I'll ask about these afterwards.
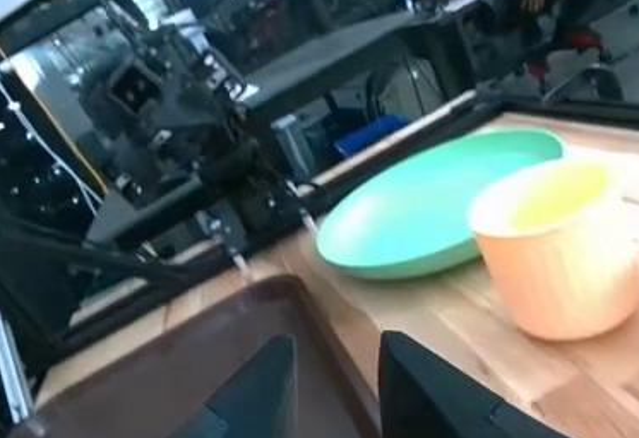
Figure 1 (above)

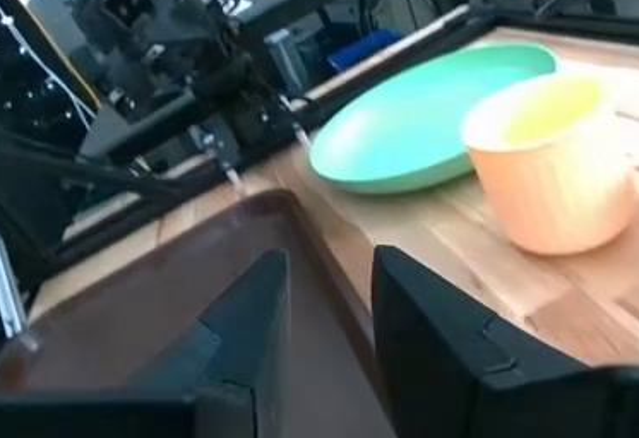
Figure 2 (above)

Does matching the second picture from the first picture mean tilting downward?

yes

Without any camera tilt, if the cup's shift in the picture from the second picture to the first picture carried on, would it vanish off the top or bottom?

bottom

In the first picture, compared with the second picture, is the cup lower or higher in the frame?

lower

